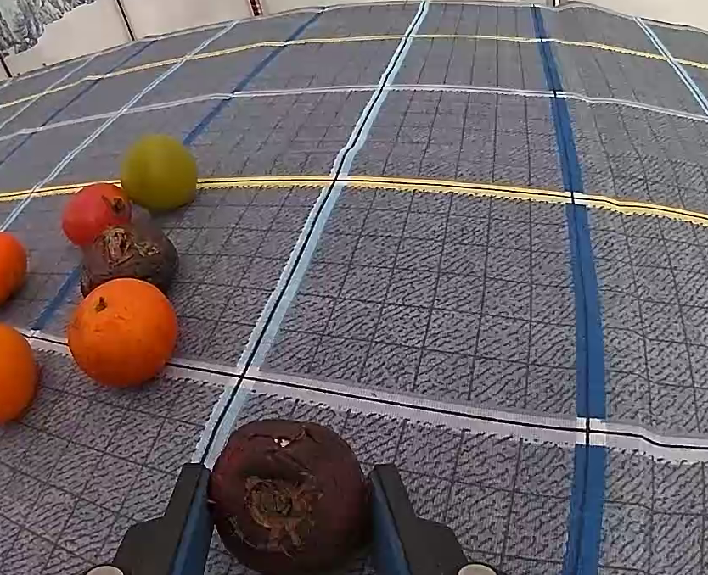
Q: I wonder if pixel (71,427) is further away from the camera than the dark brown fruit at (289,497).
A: Yes.
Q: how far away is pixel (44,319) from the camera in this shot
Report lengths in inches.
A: 7.7 in, roughly.
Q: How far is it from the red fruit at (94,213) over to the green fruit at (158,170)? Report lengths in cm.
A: About 3.5 cm, straight-line.
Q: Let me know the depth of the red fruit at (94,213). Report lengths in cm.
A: 21.0 cm, roughly.
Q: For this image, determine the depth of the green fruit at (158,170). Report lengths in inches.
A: It's roughly 8.7 in from the lens.
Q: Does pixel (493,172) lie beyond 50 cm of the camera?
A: No.
